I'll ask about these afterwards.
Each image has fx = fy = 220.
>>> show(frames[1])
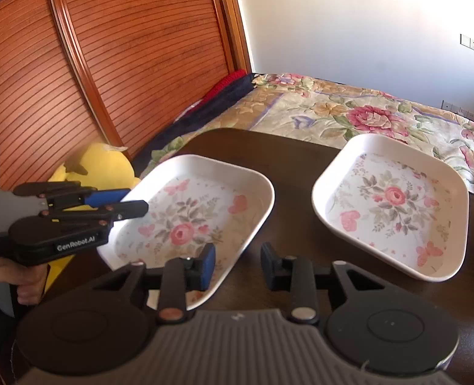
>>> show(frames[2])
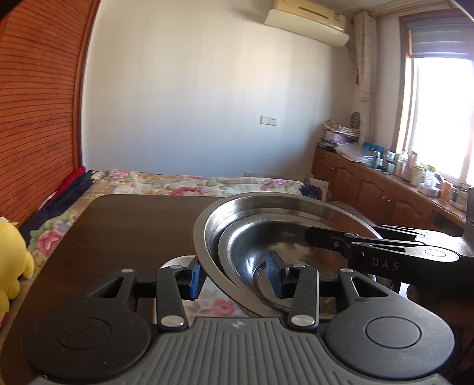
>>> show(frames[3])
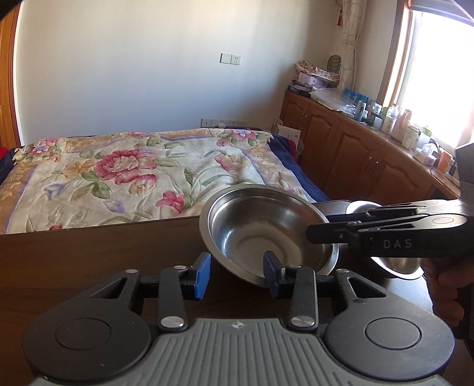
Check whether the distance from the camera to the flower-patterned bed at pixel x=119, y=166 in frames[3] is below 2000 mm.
Yes.
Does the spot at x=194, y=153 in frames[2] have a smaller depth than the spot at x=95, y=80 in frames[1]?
No.
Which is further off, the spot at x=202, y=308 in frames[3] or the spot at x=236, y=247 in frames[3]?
The spot at x=236, y=247 in frames[3].
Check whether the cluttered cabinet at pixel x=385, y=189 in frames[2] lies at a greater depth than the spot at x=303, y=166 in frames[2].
No.
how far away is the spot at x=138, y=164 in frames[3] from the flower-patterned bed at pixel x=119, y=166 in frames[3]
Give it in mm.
81 mm.
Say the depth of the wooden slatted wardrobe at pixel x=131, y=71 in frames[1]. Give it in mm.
601 mm.
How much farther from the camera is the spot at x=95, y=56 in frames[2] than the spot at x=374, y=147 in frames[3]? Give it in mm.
310 mm.
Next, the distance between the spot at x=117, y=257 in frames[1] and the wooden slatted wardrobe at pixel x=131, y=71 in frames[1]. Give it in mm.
678 mm.
